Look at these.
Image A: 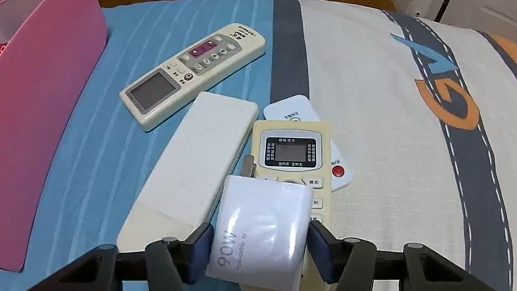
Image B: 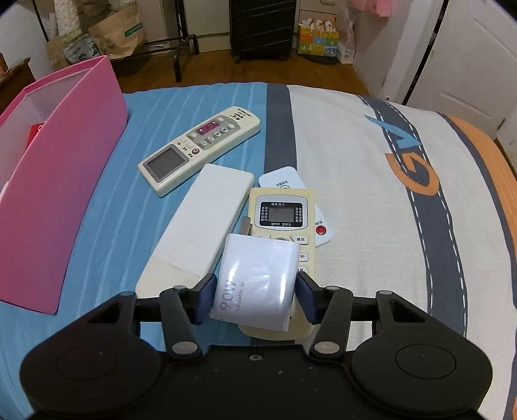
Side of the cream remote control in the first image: left.
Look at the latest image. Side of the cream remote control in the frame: left.
